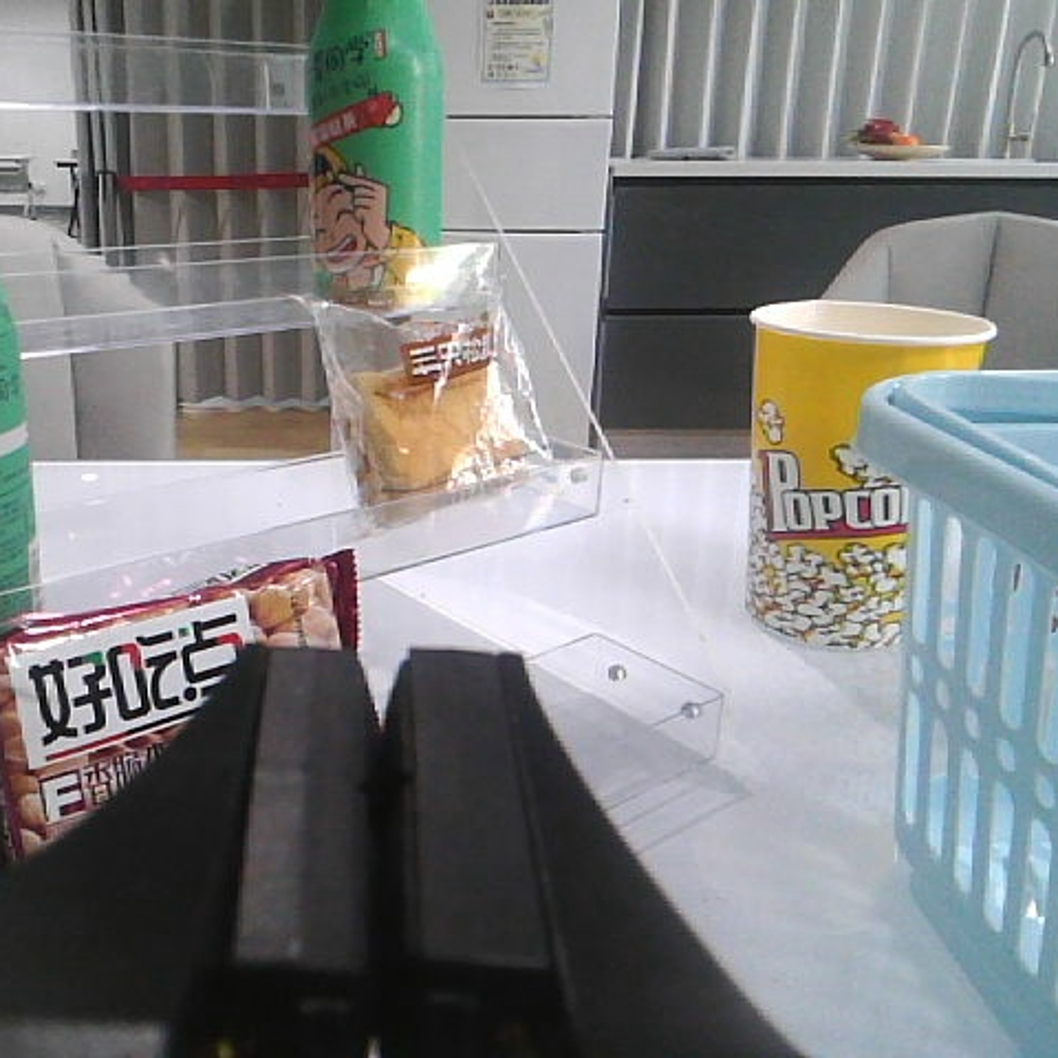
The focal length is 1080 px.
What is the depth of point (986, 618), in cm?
33.3
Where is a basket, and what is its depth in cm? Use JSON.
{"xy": [986, 446], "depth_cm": 31.3}
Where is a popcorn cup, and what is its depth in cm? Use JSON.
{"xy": [825, 512], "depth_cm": 57.4}
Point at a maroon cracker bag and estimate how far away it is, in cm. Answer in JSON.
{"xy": [76, 699], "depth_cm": 32.9}
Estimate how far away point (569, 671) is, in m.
0.576
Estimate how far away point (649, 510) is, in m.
0.820
